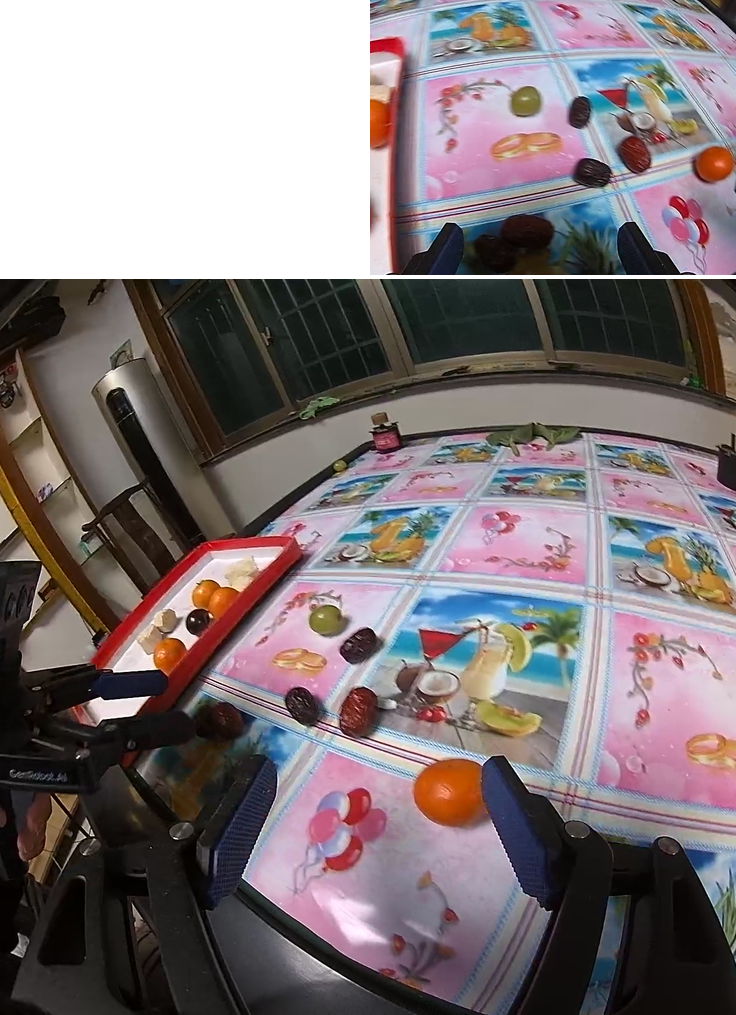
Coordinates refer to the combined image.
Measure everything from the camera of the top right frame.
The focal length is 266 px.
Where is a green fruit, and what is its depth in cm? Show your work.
Pixel: (526, 101)
Endpoints: (509, 101), (542, 101)
Size in the image = 542 - 509 = 33 px
Real size ~ 2.6 cm
Distance = focal length * real size / size in the image = 266 * 2.6 / 33 = 21.0 cm
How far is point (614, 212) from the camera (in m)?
0.18
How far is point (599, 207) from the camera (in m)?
0.18
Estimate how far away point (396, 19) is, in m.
0.30
